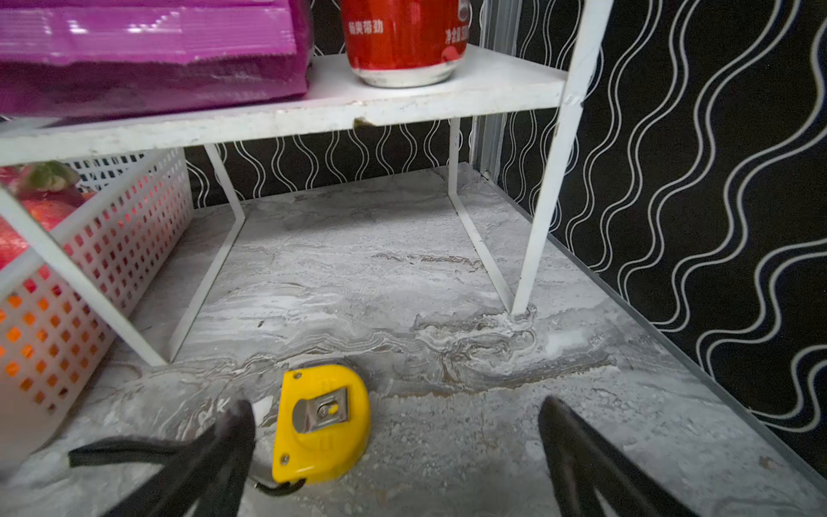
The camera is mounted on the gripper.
the white rack at pixel (313, 112) forward separation from the jaw tips along the gripper's axis (centimeters): 8.6
sideways and up-down gripper shift to the red can at pixel (403, 40) (centimeters; count right and down as positive): +0.4, -10.9
lateral and vertical gripper move to the white rack at pixel (313, 112) (centimeters; positive means right and down): -3.8, -8.1
gripper-frame in-plane fingertip move to the yellow tape measure at pixel (320, 425) (centimeters; count right and down as positive): -4.3, +6.8
end effector to the yellow tape measure at pixel (320, 425) axial (centimeters): 4.3
